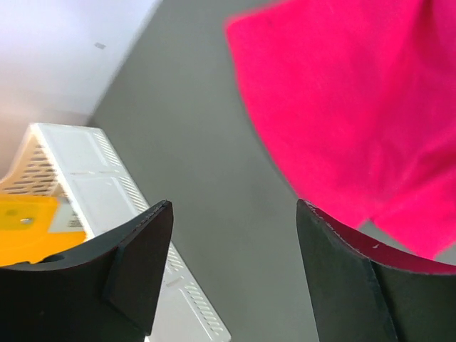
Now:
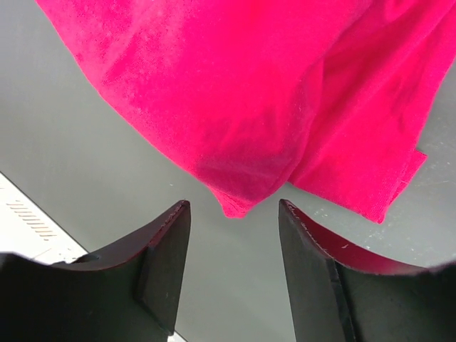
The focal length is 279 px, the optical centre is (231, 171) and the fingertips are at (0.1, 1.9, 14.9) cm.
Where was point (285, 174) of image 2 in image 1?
[369, 213]
